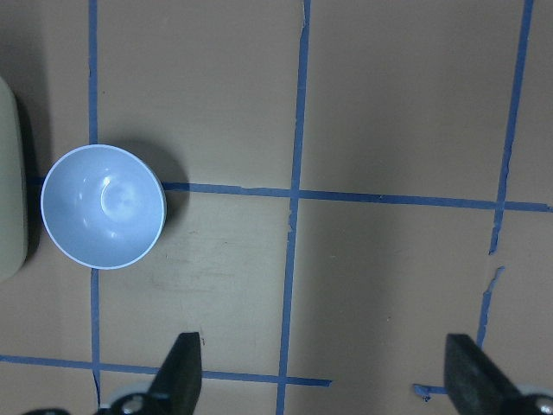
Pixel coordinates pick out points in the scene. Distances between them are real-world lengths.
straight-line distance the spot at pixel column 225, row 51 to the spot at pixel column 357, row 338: 15 inches.
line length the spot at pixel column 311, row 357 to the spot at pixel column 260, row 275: 5 inches.
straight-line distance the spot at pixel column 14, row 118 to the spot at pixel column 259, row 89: 11 inches.
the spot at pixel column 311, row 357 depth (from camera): 20 inches.
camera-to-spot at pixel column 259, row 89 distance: 18 inches.
